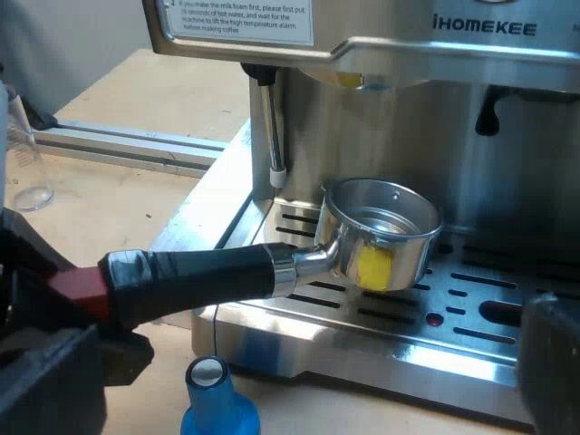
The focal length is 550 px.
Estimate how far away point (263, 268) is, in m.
0.251
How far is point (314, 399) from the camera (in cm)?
37.7
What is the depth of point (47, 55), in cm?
152.1
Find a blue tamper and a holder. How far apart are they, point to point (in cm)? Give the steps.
Blue tamper: pixel (213, 403), depth ≈ 31.6 cm
Holder: pixel (376, 240), depth ≈ 25.8 cm
Gap across the image ≈ 12.6 cm
Depth gap = 31.6 - 25.8 = 5.8 cm
Total distance = sqrt(gap across the image^2 + depth gap^2) = sqrt(12.6^2 + 5.8^2) = 13.9 cm
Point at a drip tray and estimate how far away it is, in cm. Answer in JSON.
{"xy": [471, 308], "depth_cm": 36.1}
